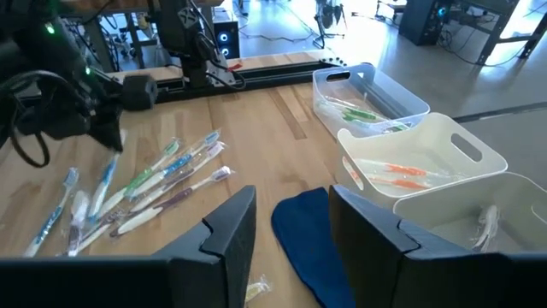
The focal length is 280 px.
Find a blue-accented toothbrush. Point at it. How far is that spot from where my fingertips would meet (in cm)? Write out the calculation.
Where the fingertips would meet: at (299, 198), depth ≈ 10.9 cm
Blue-accented toothbrush: at (183, 159), depth ≈ 46.7 cm
Ahead = object depth − fingertip depth = 46.7 − 10.9 = 35.8 cm
Right of the fingertips ≈ -15.9 cm
Down from the fingertips ≈ -0.5 cm
Total distance = √(ahead² + right² + down²) = √(35.8² + (-15.9)² + (-0.5)²) = 39.2 cm
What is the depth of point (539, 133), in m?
1.92
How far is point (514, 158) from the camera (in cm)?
173.0
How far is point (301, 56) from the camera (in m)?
0.78
